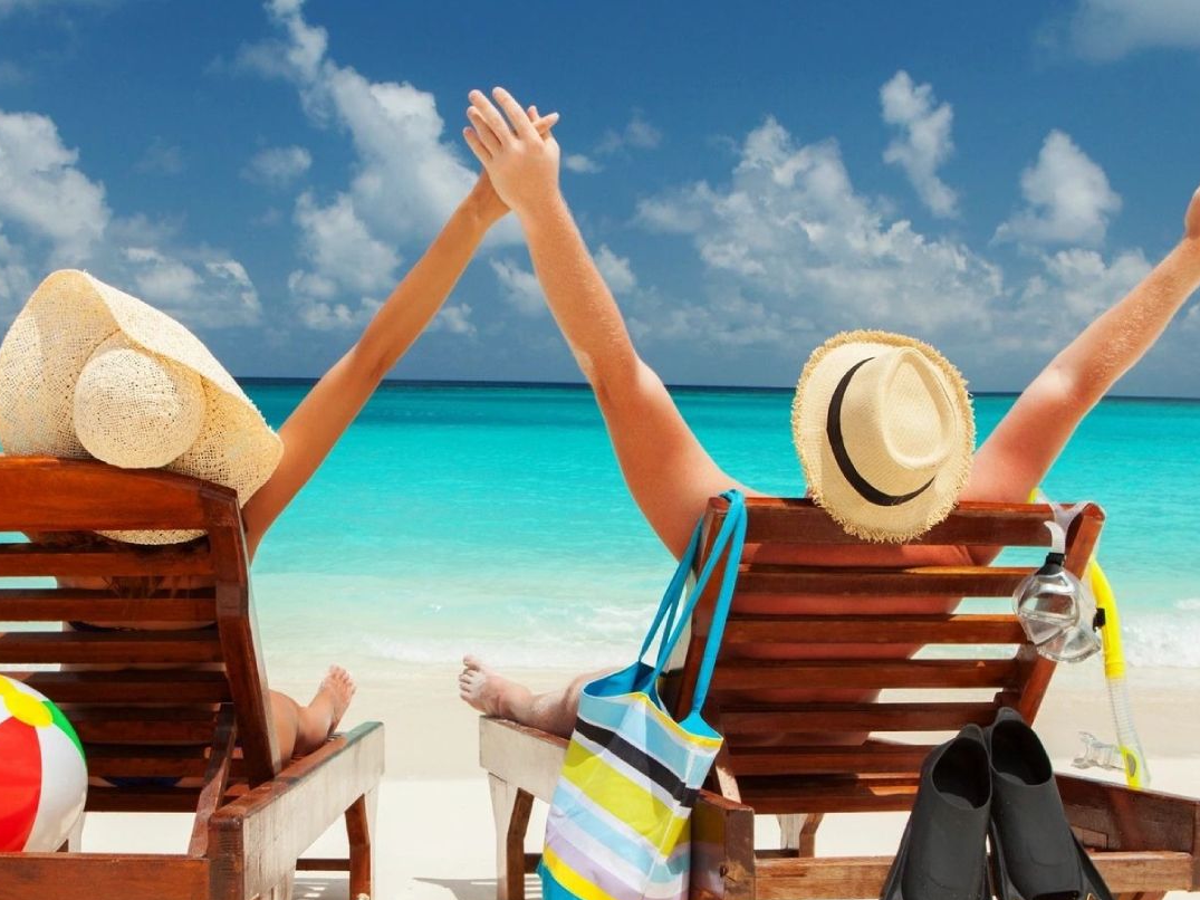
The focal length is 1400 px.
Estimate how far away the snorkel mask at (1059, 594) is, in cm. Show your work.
Endpoints: (1054, 506), (1081, 661)
Physical span ≈ 33.3 cm
Span in the image = √((1081 - 1054)² + (661 - 506)²) = 157 px
Depth = focal length × physical span / span in the image = 1400 × 33.3 / 157 = 296.9 cm
